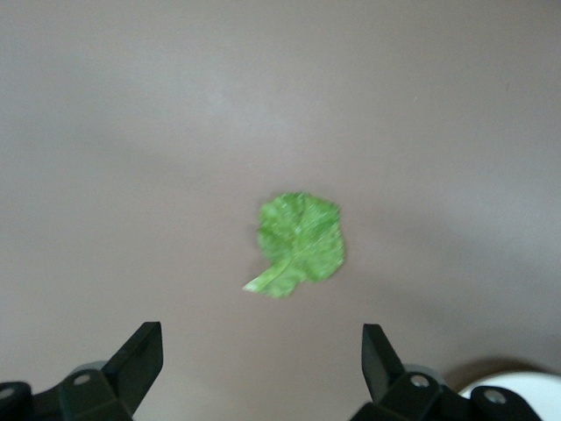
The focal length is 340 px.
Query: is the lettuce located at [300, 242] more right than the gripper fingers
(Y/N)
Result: Y
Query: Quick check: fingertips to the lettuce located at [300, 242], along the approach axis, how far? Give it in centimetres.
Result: 30.0 cm
